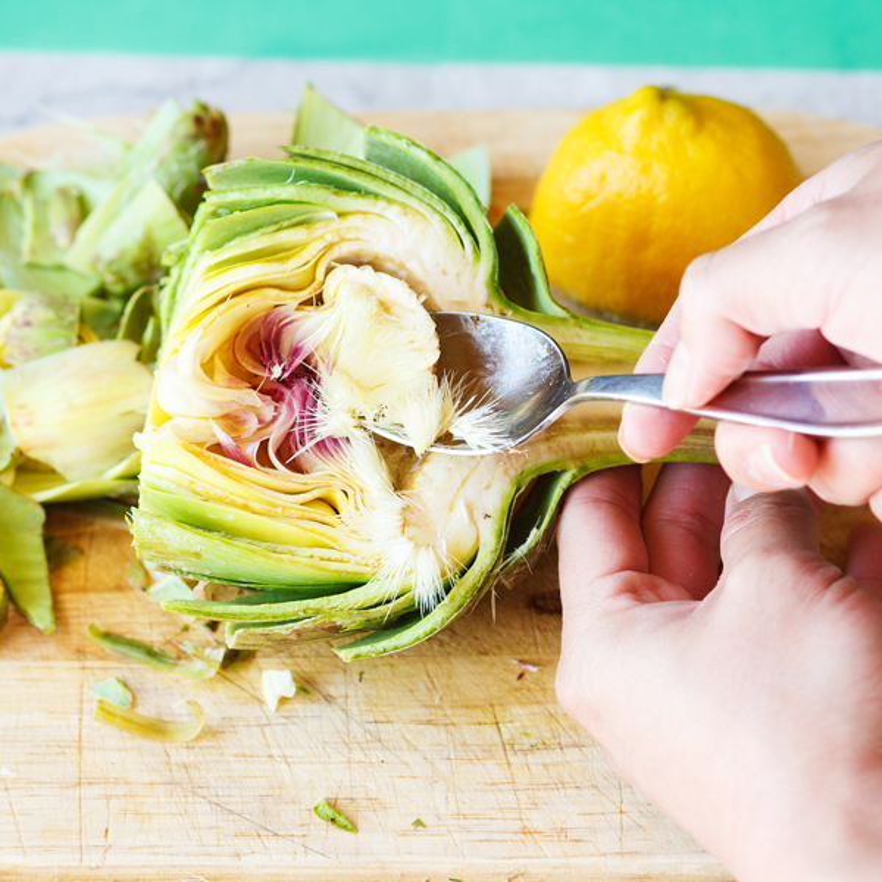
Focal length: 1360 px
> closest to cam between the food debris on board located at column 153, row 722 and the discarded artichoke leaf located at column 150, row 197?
food debris on board
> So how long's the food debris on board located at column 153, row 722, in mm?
22
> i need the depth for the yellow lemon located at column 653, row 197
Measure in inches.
12
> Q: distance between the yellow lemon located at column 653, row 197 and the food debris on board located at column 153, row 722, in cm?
15
